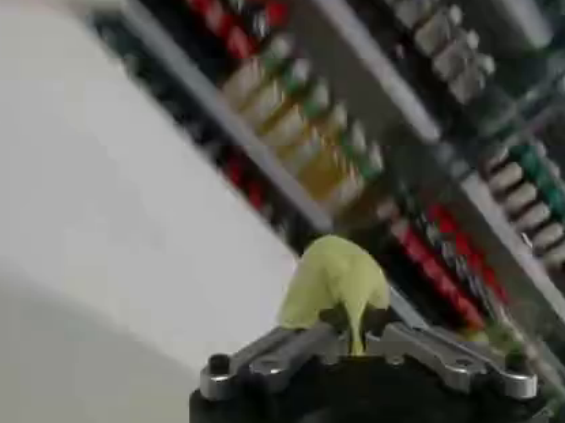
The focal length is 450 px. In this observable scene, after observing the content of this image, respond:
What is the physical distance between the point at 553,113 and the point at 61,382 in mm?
1074

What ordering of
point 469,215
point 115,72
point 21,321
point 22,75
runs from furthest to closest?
point 469,215
point 115,72
point 22,75
point 21,321

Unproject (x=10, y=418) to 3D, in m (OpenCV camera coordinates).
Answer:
(-0.137, 0.105, 0.242)

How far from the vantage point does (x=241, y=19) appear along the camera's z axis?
3.408ft

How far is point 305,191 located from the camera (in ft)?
3.855

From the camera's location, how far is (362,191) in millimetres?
1171

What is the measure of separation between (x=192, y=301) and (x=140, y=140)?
20.7cm

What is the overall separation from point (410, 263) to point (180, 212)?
897 mm

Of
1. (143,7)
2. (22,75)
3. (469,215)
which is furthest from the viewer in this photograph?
(469,215)

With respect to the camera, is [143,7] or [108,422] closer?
[108,422]

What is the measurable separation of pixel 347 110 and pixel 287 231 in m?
0.413

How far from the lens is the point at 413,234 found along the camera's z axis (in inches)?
47.49

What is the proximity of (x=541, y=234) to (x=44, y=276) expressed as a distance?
1.267 m

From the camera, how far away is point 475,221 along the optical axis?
1447 millimetres

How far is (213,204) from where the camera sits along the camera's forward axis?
0.564 meters

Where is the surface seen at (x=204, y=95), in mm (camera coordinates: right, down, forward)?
(-178, -271, 1070)

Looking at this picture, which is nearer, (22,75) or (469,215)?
(22,75)

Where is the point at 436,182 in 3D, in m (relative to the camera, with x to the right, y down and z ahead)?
(0.363, -0.068, 1.027)

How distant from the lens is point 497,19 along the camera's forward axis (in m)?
1.132

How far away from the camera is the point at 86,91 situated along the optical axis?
1.630 ft

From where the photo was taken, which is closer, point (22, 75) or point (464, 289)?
point (22, 75)

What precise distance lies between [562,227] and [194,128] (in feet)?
3.518

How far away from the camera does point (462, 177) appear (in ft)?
3.347
